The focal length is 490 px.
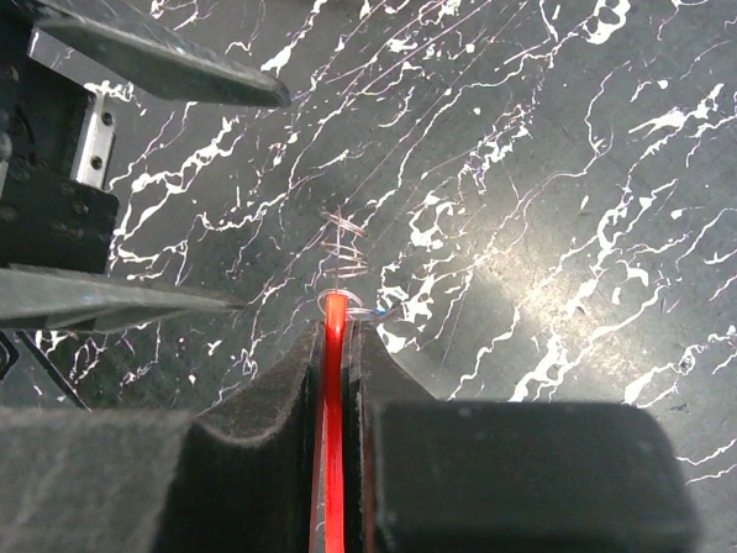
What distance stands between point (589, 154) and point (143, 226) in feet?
1.206

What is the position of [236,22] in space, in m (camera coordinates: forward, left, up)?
(0.410, 0.113, 0.217)

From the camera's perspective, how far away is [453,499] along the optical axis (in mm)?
37

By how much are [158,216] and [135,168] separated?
0.051 meters

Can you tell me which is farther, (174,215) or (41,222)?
(174,215)

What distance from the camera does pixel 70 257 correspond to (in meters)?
0.197

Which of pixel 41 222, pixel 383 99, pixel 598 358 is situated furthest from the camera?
pixel 383 99

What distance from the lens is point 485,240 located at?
0.358m

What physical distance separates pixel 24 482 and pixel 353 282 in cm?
34.5

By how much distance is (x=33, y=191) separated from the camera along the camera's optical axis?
7.05 inches

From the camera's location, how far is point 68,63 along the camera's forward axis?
45.0cm

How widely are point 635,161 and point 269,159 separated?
275 mm

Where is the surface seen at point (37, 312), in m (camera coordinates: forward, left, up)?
(0.153, 0.106, -0.012)

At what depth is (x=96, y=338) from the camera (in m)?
0.435

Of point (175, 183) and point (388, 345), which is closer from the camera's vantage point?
point (388, 345)

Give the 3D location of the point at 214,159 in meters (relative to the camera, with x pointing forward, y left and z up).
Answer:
(0.411, 0.132, 0.099)

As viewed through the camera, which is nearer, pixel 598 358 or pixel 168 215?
pixel 598 358

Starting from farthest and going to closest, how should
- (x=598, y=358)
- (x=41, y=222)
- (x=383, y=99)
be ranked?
(x=383, y=99), (x=598, y=358), (x=41, y=222)

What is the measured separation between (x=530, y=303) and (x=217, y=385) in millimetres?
259

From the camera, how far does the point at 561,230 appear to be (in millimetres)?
347

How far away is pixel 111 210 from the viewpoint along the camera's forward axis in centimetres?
21.1

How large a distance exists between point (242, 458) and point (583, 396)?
340mm

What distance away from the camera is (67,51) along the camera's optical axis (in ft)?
1.480
